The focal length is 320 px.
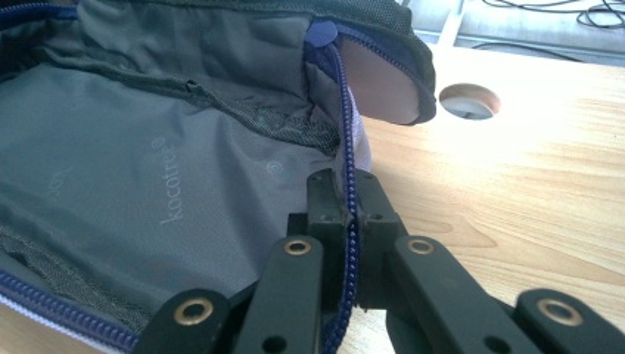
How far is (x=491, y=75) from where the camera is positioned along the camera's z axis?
0.29 meters

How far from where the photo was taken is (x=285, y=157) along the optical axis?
0.385ft

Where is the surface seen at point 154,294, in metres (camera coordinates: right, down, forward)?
(-0.044, 0.033, 0.088)

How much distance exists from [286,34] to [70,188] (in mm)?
97

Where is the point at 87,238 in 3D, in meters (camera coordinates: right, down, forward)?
(-0.069, 0.019, 0.098)

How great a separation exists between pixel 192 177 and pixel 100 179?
0.114 feet

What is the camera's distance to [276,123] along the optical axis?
0.13m

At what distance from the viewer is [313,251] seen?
6.8 centimetres

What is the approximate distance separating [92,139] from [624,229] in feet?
0.93

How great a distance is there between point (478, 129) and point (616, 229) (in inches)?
4.12

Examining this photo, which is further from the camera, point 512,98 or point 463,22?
point 463,22

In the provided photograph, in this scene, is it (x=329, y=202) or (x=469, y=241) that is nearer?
(x=329, y=202)

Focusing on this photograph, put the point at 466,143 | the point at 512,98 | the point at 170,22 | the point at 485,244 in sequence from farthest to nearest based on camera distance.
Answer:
1. the point at 512,98
2. the point at 466,143
3. the point at 485,244
4. the point at 170,22

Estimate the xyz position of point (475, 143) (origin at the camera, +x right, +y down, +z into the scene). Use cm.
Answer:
(12.3, -2.5, 24.1)

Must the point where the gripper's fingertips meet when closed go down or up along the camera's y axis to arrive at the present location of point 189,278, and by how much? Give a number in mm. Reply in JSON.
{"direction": "down", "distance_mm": 22}

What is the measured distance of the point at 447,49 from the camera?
0.32 meters

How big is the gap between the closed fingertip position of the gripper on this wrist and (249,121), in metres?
0.05

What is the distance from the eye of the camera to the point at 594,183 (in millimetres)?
210

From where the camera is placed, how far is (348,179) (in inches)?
3.50

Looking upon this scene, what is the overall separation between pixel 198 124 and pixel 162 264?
0.201 feet

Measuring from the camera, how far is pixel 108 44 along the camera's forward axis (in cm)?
16.5

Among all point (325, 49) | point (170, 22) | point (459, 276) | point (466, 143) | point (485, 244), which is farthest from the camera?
point (466, 143)

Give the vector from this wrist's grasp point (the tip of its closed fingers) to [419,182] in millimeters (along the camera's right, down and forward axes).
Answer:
(66, -3, 110)

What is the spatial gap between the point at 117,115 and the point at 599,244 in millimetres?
264

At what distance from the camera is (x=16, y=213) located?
0.10 meters

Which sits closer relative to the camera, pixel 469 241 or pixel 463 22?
pixel 469 241

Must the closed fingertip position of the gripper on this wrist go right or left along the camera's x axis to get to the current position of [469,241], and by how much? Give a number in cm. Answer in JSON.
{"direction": "right", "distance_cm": 8.6}
